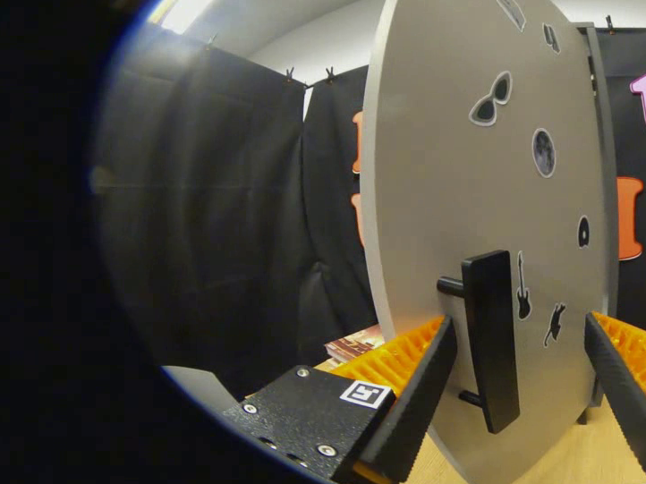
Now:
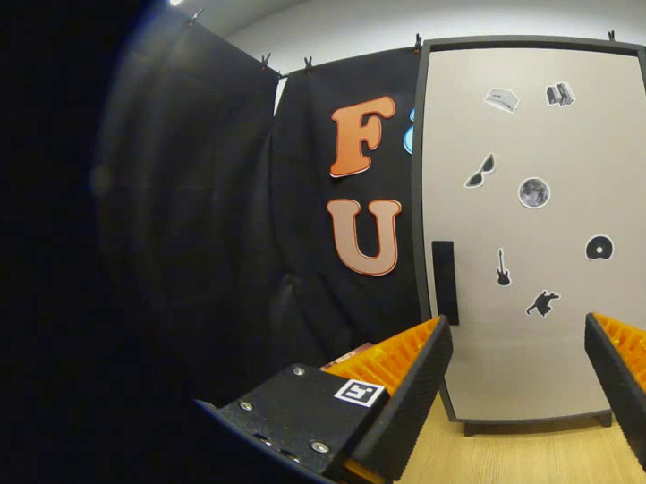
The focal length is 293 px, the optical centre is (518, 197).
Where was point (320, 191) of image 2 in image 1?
[345, 186]
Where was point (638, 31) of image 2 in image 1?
[645, 15]
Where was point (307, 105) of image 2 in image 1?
[331, 110]
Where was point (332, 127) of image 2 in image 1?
[353, 129]
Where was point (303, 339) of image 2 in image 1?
[328, 322]
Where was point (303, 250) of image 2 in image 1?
[328, 242]
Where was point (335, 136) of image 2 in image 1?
[356, 136]
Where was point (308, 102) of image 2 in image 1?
[332, 108]
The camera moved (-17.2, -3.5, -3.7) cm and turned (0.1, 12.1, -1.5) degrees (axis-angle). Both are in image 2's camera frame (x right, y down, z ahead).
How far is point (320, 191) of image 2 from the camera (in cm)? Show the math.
In image 1: (345, 186)
Lens distortion: too large to triangulate
Depth by eye ≈ 86.3 cm
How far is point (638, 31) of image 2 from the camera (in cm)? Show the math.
In image 1: (645, 15)
Lens distortion: too large to triangulate
Depth by eye ≈ 109.3 cm
